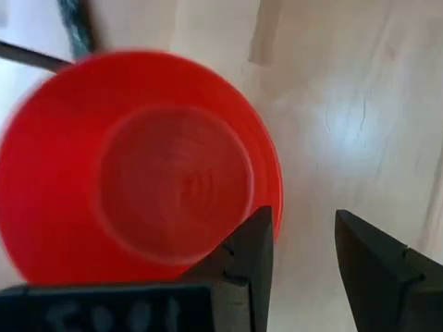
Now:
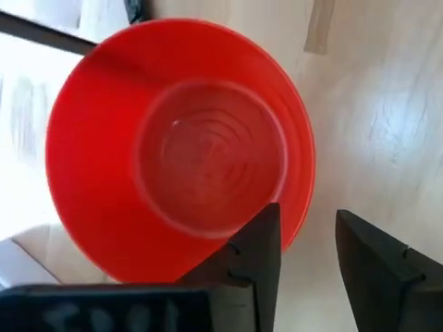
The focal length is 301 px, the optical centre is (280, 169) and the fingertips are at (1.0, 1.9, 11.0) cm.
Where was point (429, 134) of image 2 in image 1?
[368, 142]
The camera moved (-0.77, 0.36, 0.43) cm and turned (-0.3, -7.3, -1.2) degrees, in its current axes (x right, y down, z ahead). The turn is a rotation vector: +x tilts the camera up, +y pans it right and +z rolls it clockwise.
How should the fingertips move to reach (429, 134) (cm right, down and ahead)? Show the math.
Match in image 1: (368, 142)
Lens distortion: small
With the camera's turn undone = (368, 142) rotated by (0.3, 7.3, 1.2) degrees = (412, 141)
Shift in x = 412 − 429 = -17 px
Pixels from centre = 412 − 280 = 132 px
Depth = (focal length × move right − pixels from centre × move ahead) ÷ shift = (301 × (-0.77) − 132 × 0.43) ÷ (-17) = (-231.77 − 56.76) ÷ (-17) = -288.53 ÷ (-17) = 17.0 cm
Right of the camera = (x − centre x) × depth ÷ focal length = (429 − 280) × 17.0 ÷ 301 = 8.4 cm
Down from the camera = (y − centre y) × depth ÷ focal length = (134 − 169) × 17.0 ÷ 301 = -2.0 cm
From the fingertips = (right, down, depth) − fingertips = (8.4, -2.0, 17.0) − (1.0, 1.9, 11.0) = (7.4, -3.9, 6.0) cm
If I closed now, would that point be between the fingertips? no
